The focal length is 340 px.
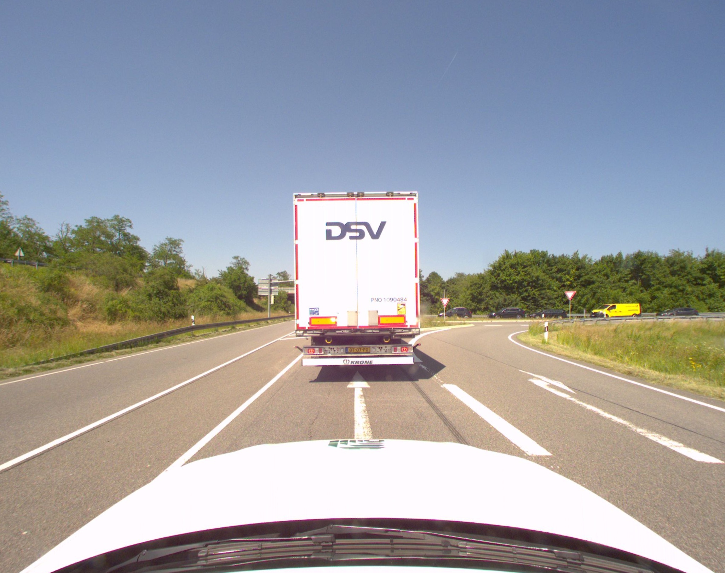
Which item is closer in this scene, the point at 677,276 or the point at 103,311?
the point at 103,311

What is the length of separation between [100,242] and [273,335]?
5145 centimetres

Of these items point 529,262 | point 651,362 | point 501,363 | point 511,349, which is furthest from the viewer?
point 529,262

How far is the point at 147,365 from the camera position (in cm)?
985

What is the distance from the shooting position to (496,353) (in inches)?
472

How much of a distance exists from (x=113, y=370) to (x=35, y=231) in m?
49.3

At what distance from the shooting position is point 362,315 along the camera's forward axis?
7.48 metres

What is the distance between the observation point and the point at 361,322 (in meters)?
7.41

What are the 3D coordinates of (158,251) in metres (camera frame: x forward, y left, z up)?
(75.74, 45.69, 7.55)

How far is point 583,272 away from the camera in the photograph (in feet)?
170

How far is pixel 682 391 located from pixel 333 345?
7416 millimetres

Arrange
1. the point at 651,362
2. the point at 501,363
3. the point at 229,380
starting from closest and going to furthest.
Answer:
the point at 229,380, the point at 501,363, the point at 651,362

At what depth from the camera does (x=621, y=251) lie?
55722 millimetres

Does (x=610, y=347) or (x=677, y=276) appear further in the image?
(x=677, y=276)

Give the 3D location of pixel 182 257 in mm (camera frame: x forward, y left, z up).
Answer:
(76626, 40686, 6235)

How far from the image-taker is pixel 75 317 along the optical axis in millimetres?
19748

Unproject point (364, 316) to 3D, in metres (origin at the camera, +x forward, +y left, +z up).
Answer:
(7.49, -0.03, -0.67)

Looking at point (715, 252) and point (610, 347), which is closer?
point (610, 347)

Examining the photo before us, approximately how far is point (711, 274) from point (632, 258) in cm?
1075

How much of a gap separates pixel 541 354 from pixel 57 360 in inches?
611

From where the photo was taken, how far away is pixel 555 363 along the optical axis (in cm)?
991

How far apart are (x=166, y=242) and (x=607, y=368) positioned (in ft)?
288

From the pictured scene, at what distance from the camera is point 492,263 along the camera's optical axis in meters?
53.9
